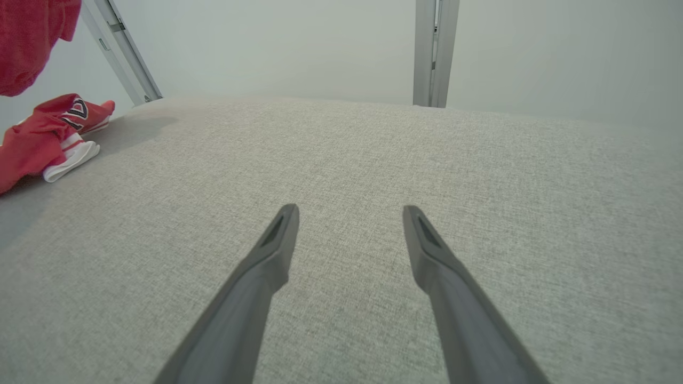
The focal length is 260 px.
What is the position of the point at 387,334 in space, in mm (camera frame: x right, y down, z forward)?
(21, 66, 120)

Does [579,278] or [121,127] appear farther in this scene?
[121,127]

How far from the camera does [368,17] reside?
53.8 centimetres

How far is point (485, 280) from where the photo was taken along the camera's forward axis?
5.22 inches

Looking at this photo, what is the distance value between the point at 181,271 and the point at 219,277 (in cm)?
2.8

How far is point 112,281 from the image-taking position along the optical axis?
167 millimetres

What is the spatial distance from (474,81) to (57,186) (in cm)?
66.9

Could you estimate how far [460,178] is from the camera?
0.193 metres

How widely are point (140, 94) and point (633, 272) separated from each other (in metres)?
1.230

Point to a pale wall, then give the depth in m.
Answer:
[266,48], 0.681 m

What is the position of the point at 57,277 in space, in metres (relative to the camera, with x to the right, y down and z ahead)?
(-0.203, 0.062, 0.179)

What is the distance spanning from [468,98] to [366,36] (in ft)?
0.830

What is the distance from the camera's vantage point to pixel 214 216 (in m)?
0.197

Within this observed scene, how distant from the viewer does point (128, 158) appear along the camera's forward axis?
0.968 feet

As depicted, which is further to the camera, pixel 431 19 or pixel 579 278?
pixel 431 19

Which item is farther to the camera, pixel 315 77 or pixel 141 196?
pixel 315 77

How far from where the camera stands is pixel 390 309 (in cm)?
12.8

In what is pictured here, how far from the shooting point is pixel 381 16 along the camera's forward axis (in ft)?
1.725
